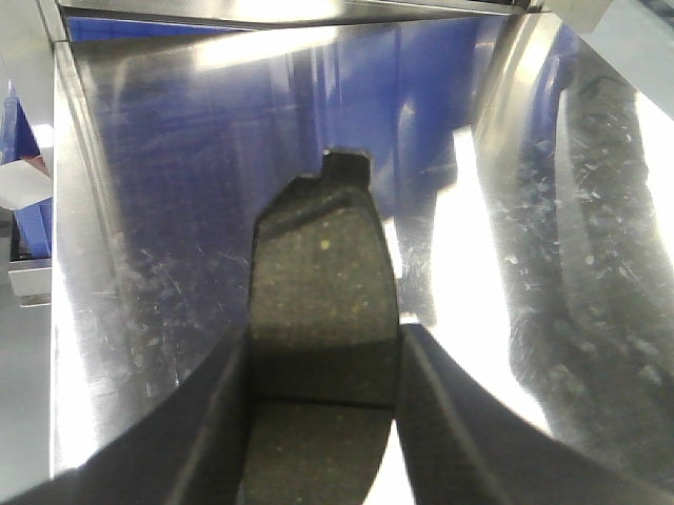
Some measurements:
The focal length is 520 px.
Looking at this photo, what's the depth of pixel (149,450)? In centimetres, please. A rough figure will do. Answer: The depth is 7 cm.
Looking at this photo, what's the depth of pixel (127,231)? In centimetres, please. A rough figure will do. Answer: The depth is 39 cm.
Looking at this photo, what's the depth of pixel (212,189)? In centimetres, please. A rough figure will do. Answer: The depth is 43 cm.
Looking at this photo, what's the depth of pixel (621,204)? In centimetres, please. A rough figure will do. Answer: The depth is 47 cm.
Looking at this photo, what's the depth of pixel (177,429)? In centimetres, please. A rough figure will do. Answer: The depth is 8 cm.
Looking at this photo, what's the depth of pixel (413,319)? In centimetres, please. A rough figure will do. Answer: The depth is 37 cm.
